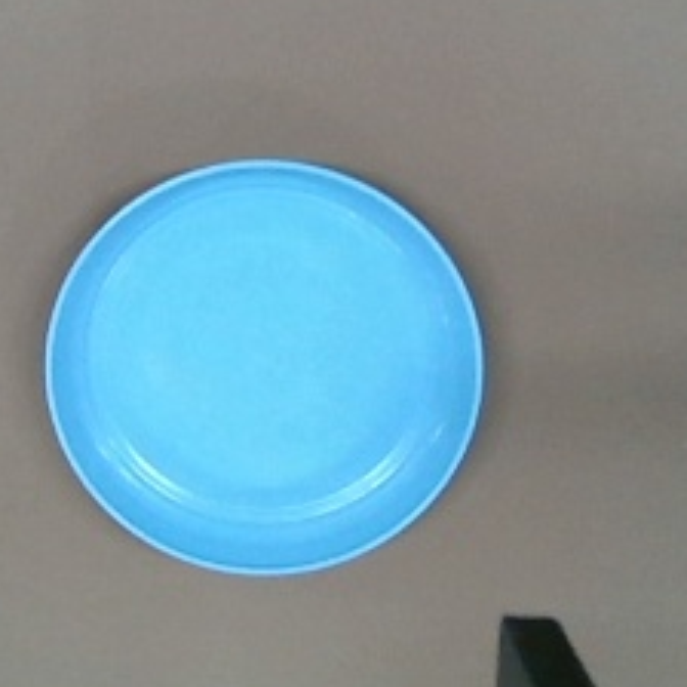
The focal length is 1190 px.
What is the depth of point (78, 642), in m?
0.594
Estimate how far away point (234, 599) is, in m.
0.586
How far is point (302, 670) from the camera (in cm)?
59.3
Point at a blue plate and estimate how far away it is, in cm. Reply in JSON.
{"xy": [268, 335], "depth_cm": 55.0}
